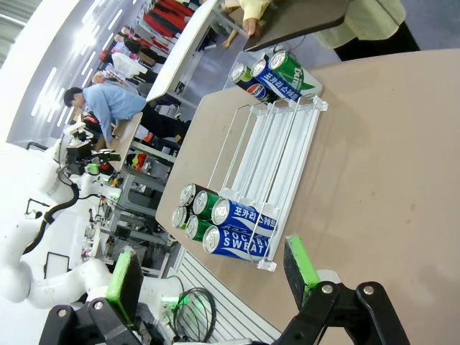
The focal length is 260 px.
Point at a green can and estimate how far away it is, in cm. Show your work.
Pixel: (197, 226)
Endpoints: (191, 238), (201, 220)
Span in pixels = √((201 - 191)² + (238 - 220)²) = 21 px
Actual span ≈ 4.4 cm
Distance = focal length · actual span / span in pixels = 260 · 4.4 / 21 = 54.5 cm
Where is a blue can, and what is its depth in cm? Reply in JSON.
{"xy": [261, 72], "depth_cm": 55.4}
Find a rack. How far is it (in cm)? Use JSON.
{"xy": [266, 168], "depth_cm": 62.2}
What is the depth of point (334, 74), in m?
0.55
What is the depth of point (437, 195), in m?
0.30
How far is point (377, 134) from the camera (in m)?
0.42
